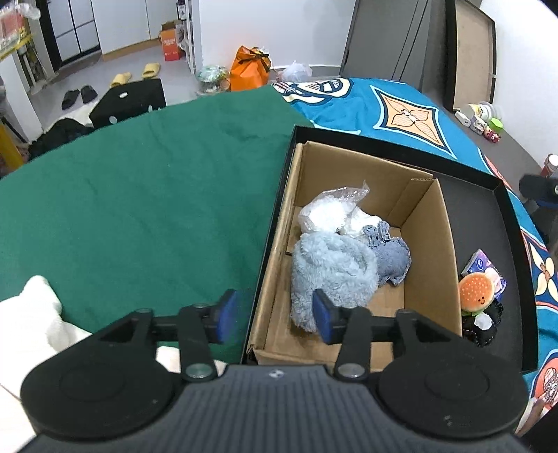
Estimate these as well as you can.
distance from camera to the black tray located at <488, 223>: 331 mm
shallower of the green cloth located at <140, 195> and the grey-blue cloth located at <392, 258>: The grey-blue cloth
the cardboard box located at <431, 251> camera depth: 222 mm
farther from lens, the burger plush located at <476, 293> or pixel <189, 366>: The burger plush located at <476, 293>
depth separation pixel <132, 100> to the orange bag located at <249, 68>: 256 mm
